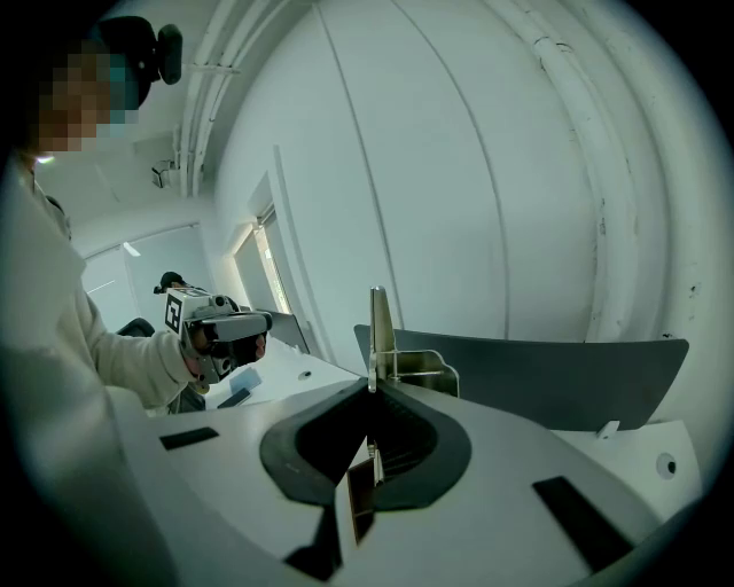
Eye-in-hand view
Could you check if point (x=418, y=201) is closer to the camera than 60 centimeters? yes
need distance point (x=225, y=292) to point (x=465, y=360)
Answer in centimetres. 299.1
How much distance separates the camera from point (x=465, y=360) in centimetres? 32.0
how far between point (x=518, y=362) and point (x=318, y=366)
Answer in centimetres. 76.9
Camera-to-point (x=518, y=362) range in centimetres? 24.7
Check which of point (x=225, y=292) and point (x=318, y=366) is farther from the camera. point (x=225, y=292)
